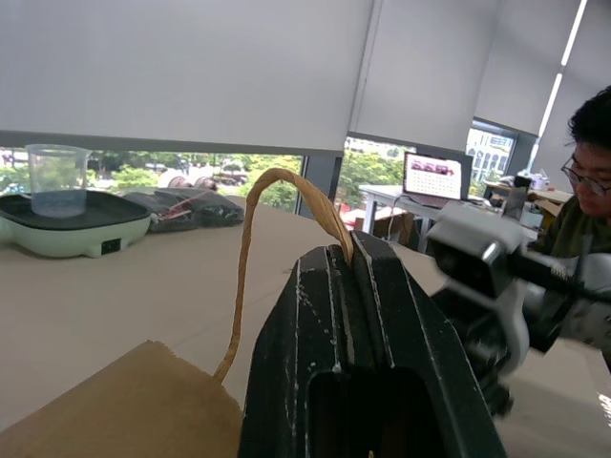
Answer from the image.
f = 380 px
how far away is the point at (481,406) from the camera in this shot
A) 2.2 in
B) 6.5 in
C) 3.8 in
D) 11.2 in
A
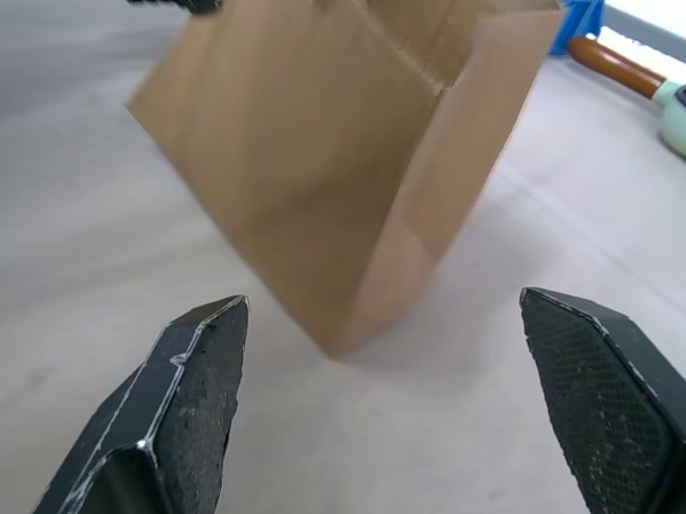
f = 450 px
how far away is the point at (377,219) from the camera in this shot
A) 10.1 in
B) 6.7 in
B
